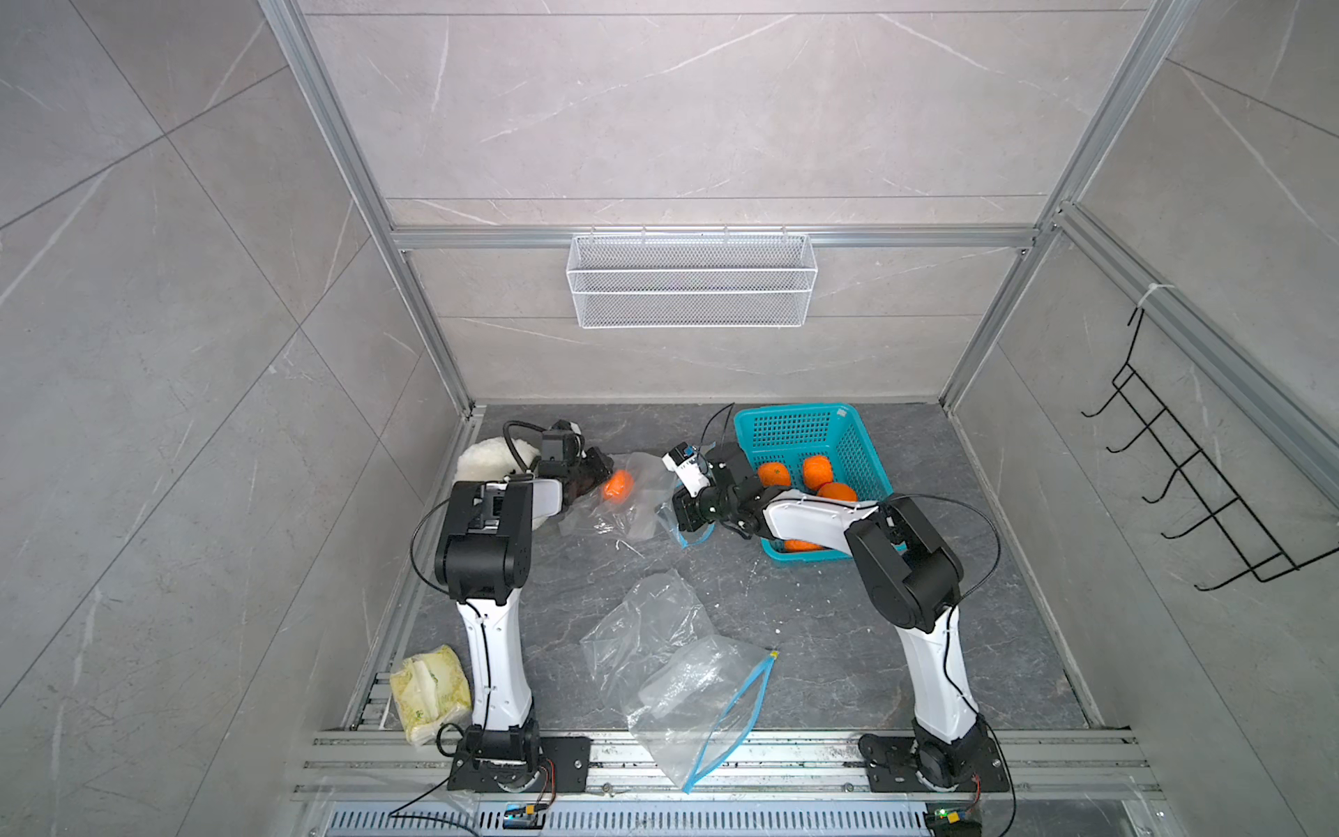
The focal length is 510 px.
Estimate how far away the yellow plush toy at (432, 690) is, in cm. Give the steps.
Physical size ≈ 11.8 cm
Opposite edges: (420, 653), (443, 726)
Apparent size = √((443 - 420)² + (726 - 653)²) = 77 px
Distance from the camera = focal length × physical size / apparent size = 510 × 11.8 / 77 = 78.2 cm
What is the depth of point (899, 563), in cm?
55.6
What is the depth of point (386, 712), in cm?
80.5
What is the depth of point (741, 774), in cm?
74.4
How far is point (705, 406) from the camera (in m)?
1.226
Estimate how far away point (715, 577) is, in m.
0.944
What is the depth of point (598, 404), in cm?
122.8
